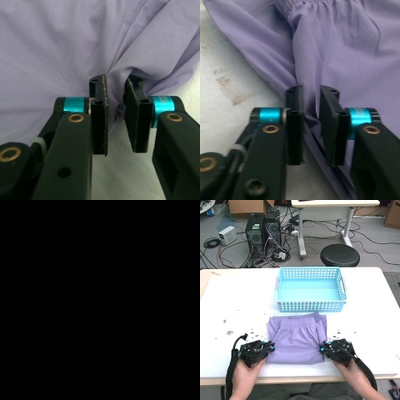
(1) What is the distance between the camera and the purple cloth located at (389, 62)?
[A] 51 centimeters
[B] 32 centimeters
[C] 21 centimeters
[D] 13 centimeters
Solution: D
(2) The spot at (292, 184) vs the spot at (222, 75): is the first one nearer the camera?
[A] Yes
[B] No
Solution: A
(3) Please report the distance between the lens and the spot at (251, 59).
[A] 6 centimeters
[B] 22 centimeters
[C] 11 centimeters
[D] 3 centimeters
Solution: C
(4) How far does the spot at (229, 81) lie from the point of view of this shot?
[A] 12 centimeters
[B] 24 centimeters
Solution: A
(5) What is the Euclidean distance between the spot at (251, 59) and the purple cloth located at (389, 62)?
[A] 10 centimeters
[B] 6 centimeters
Solution: A
